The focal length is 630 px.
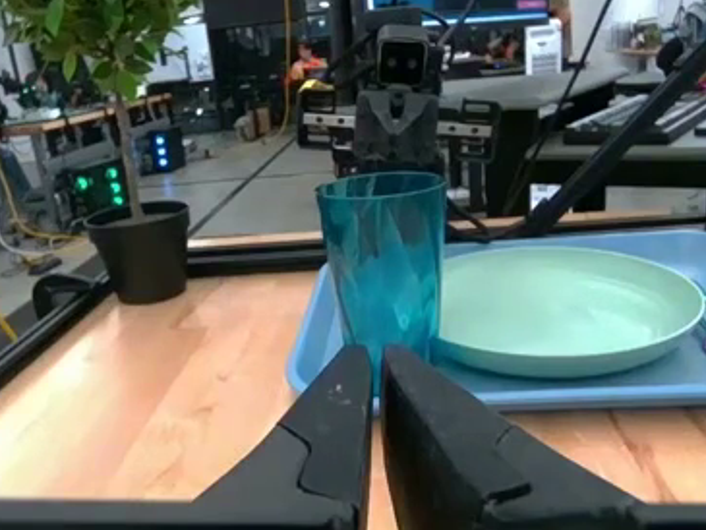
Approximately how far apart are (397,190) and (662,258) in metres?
0.376

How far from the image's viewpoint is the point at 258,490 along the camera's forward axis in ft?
0.195

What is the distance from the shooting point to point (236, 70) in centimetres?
573.7

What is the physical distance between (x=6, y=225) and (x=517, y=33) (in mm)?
4449

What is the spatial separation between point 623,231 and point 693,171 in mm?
239

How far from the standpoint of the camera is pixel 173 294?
0.725 metres

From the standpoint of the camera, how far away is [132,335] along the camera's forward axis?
62.9 centimetres

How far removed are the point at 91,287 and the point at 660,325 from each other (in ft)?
1.916

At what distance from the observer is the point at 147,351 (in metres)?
0.590

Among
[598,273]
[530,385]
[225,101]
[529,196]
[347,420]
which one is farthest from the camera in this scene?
[225,101]

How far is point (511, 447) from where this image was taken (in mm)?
69

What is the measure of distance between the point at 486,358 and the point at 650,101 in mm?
421

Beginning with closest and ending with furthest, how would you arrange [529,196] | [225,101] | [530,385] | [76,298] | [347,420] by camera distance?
1. [347,420]
2. [530,385]
3. [76,298]
4. [529,196]
5. [225,101]

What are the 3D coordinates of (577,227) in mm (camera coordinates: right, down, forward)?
(277, -47, 794)

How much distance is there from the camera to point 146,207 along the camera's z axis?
2.490 feet

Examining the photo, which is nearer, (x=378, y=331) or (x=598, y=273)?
(x=378, y=331)

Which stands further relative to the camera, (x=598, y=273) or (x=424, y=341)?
(x=598, y=273)

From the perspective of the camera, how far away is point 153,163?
6.001 metres

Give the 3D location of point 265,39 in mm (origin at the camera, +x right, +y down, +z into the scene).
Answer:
(-794, -2038, 5652)

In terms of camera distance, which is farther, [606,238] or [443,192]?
[606,238]

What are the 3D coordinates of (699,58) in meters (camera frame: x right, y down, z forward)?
(0.369, -0.220, 0.690)

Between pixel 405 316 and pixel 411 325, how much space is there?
0.010 m

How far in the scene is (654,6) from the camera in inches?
176.51
